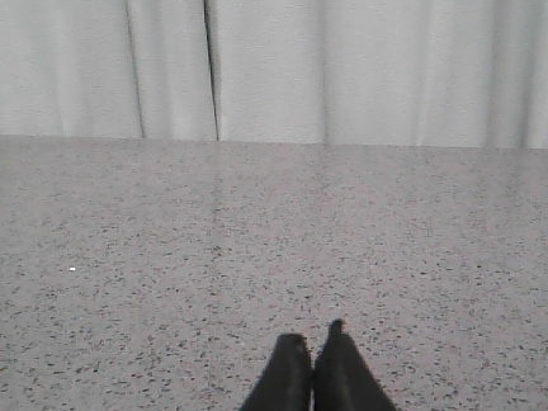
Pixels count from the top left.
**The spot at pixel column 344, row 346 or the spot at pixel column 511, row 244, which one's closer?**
the spot at pixel column 344, row 346

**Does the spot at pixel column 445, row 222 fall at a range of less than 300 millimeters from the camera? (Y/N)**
N

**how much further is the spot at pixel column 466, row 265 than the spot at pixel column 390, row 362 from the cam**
89 millimeters

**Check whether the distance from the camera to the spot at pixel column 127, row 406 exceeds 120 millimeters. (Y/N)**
Y

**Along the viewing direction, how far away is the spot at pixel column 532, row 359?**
278 millimeters

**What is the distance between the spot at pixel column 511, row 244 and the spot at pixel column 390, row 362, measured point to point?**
162 millimeters

